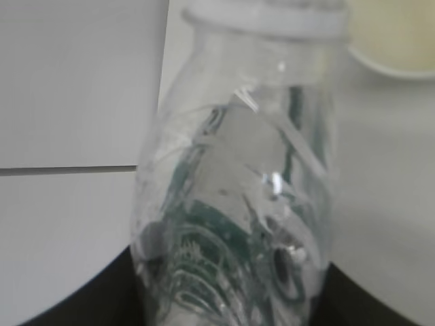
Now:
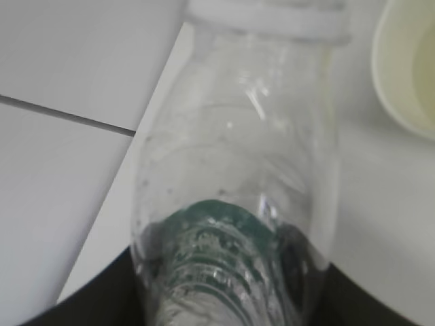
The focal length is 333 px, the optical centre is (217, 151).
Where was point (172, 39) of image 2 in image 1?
[155, 70]
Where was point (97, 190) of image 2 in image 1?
[129, 232]
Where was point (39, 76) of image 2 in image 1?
[44, 142]
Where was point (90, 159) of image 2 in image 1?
[113, 204]
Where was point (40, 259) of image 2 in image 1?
hidden
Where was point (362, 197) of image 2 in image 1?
[372, 159]
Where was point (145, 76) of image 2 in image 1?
[140, 112]
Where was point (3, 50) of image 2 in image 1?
[4, 129]
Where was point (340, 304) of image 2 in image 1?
on the gripper
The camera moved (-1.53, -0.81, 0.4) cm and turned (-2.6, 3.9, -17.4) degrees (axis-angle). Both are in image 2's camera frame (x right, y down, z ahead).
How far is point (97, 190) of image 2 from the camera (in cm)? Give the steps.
Match in image 1: (129, 232)
Lens distortion: small
Corrected for the turn = (129, 232) rotated by (2.6, -3.9, 17.4) degrees = (87, 184)
Parallax in x = 87 − 97 = -10 px
Pixels from centre = 87 − 217 = -130 px
Depth = (focal length × move right − pixels from centre × move ahead) / parallax = (333 × (-1.53) − (-130) × 0.4) / (-10) = (-509.49 − (-52)) / (-10) = -457.49 / (-10) = 45.7 cm
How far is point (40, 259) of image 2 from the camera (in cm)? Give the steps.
Match in image 1: hidden, so can't triangulate
Depth by eye ≈ 44.3 cm
